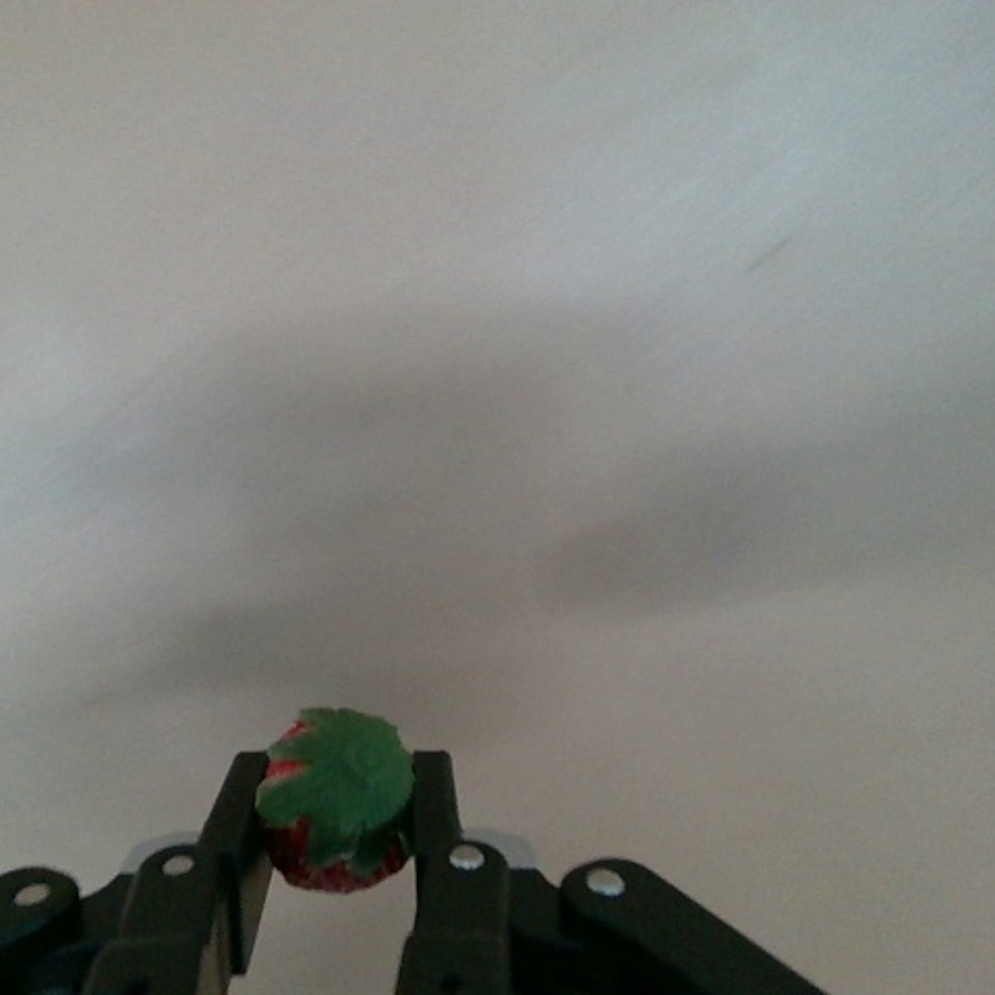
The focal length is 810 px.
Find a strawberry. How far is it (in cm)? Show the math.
Position in the image: (336, 801)
Opposite edges: (327, 890), (338, 710)
Span in the image = √((338 − 327)² + (890 − 710)²) = 180 px
True span ≈ 3.1 cm
Distance = focal length × true span / span in the image = 810 × 3.1 / 180 = 13.9 cm
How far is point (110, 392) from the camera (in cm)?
24.6
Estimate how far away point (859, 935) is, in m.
0.249
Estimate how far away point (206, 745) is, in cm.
27.0
